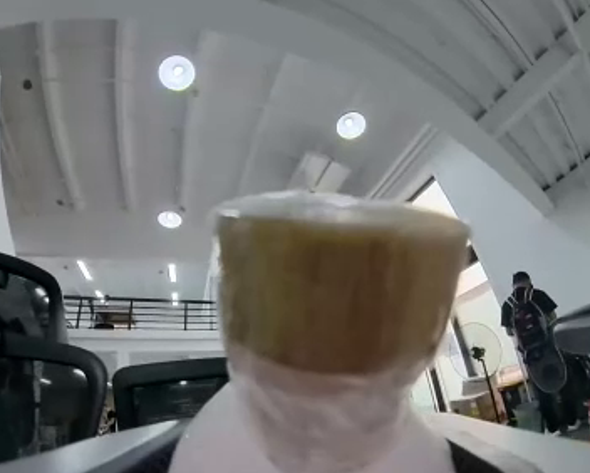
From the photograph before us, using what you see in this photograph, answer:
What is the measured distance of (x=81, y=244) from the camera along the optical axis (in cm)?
517.7

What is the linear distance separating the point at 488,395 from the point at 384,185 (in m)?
4.474

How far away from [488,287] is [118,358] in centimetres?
727.4

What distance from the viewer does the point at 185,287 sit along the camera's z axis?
6194 millimetres

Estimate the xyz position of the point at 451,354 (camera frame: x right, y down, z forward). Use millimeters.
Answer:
(2790, 1967, 3614)

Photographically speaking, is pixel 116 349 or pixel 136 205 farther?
pixel 136 205

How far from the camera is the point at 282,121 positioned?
514.8 centimetres

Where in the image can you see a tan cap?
(342, 282)

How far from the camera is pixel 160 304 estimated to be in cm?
556.3

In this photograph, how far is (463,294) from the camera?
12.429 ft

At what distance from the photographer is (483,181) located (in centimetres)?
354.7

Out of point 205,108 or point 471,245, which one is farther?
point 205,108

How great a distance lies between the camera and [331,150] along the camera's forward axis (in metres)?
5.740

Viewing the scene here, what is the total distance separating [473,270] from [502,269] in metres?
0.716

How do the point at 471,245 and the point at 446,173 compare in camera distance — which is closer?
the point at 471,245

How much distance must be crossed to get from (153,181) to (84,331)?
3.680 metres

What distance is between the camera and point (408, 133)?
4.991m

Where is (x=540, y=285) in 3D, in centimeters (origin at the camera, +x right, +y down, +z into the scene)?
(322.7, 45.9, 245.0)
